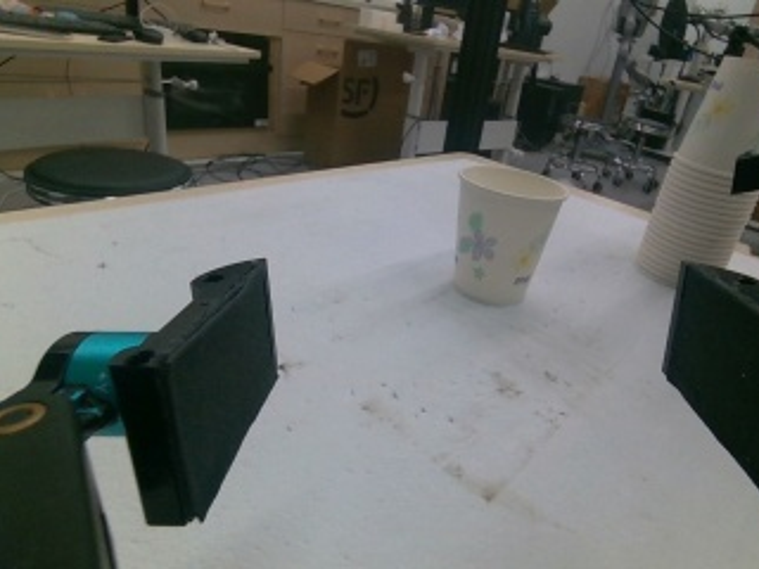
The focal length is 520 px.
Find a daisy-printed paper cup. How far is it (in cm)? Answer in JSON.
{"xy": [511, 197], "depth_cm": 31.4}
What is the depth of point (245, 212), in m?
0.43
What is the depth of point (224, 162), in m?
2.60
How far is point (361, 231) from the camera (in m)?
0.44
